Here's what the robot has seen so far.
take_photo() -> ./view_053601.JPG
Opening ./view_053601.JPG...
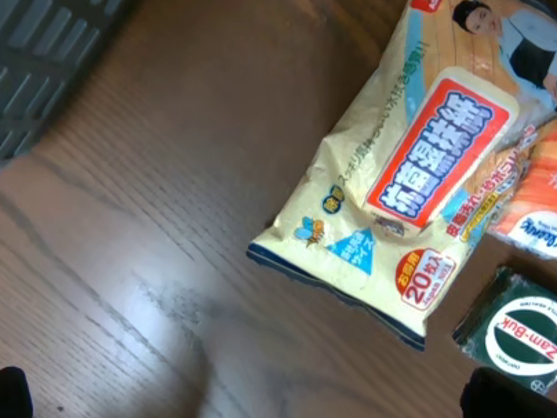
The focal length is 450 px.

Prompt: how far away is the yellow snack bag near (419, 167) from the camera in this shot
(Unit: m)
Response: Looks like 0.266 m.

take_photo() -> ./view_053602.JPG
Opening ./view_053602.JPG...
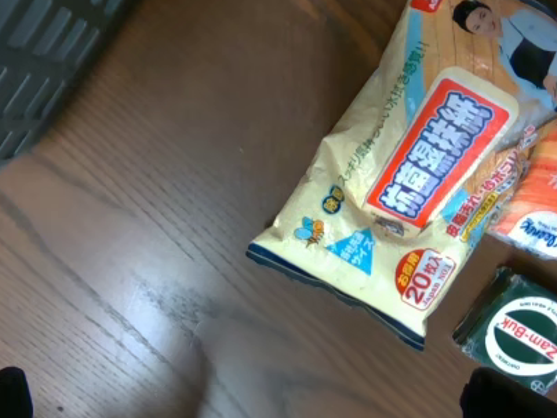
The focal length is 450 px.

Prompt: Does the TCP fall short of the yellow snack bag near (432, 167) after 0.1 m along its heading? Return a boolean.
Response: true

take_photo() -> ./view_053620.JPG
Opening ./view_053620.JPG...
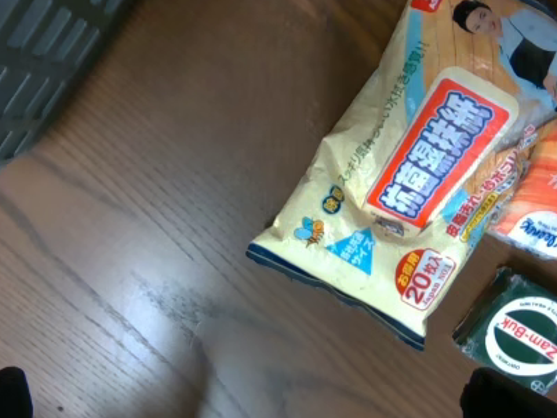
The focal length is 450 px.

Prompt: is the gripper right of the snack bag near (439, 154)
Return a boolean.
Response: false

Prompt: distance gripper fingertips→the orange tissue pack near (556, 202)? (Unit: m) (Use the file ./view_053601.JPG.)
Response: Around 0.262 m, I'd say.

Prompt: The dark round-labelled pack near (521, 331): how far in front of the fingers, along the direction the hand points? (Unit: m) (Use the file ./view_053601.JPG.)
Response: About 0.162 m, forward only.

